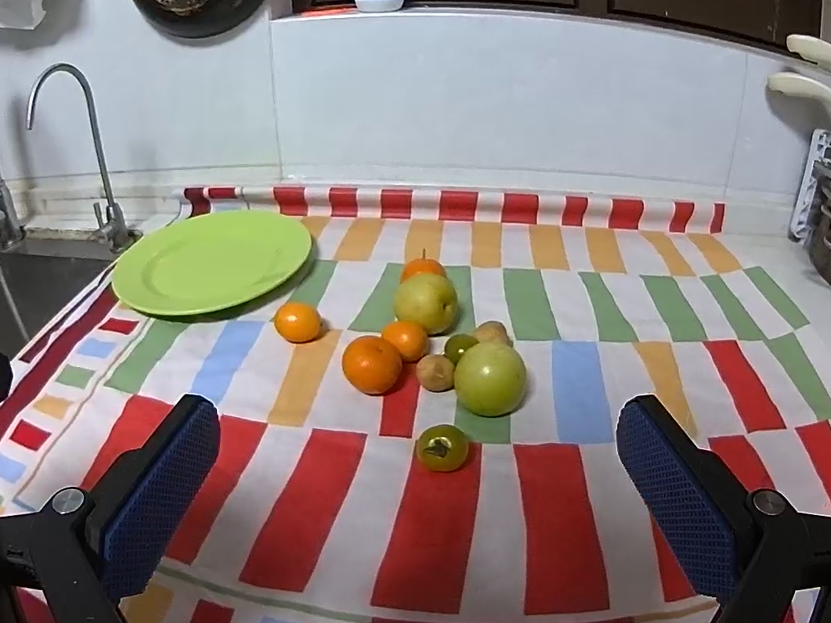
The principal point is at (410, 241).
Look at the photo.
Using a camera-centered coordinate system with x right, y down, z forward, where is the big green apple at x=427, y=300, in inches?
0.2, 1.4, 14.4
